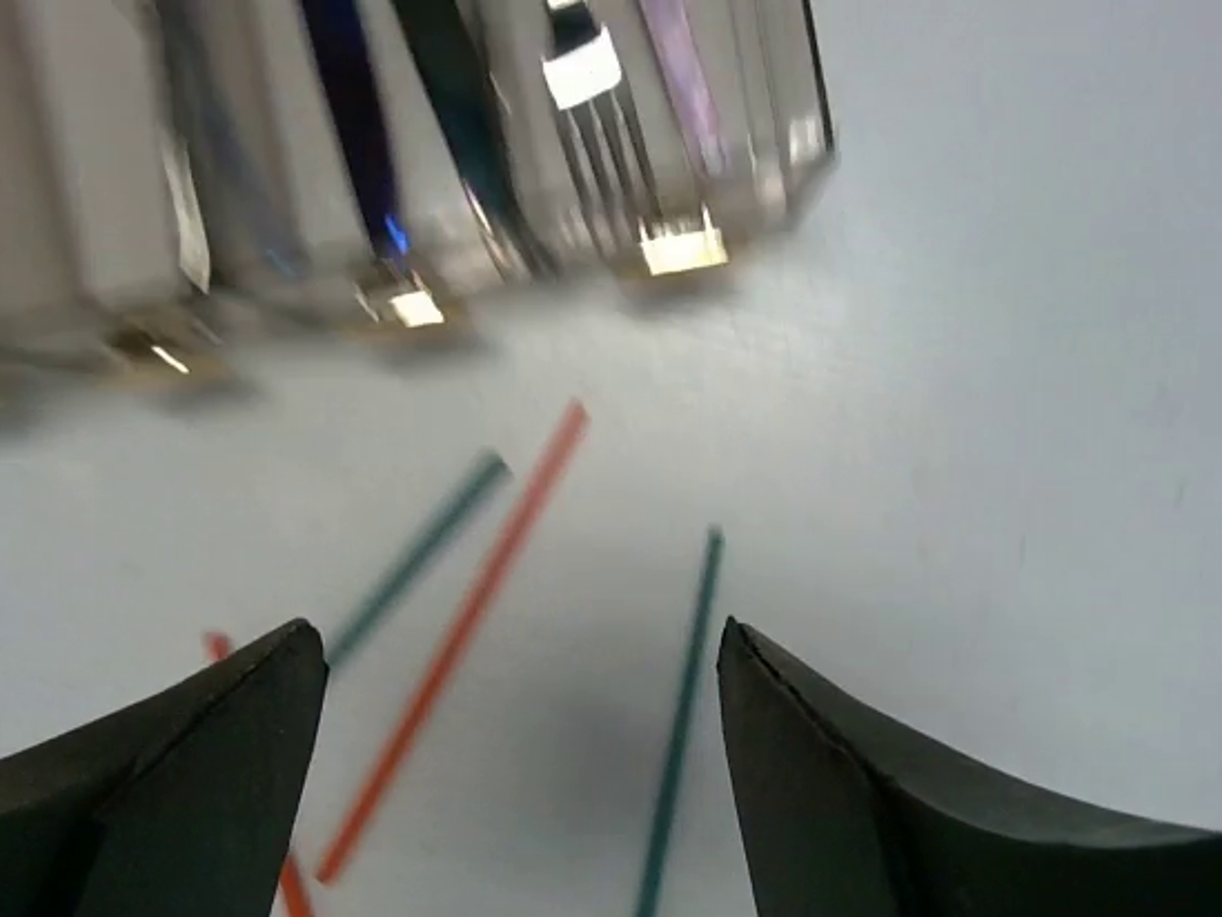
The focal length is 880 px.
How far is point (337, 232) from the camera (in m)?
0.29
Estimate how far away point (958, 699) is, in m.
0.28
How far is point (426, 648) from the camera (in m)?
0.30
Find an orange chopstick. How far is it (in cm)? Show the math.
Pixel: (564, 444)
Endpoints: (325, 879), (582, 409)
Size in the image = √((582 − 325)² + (879 − 409)²) = 536 px
Physical size ≈ 19.3 cm
Distance = focal length × physical size / size in the image = 880 × 19.3 / 536 = 31.7 cm
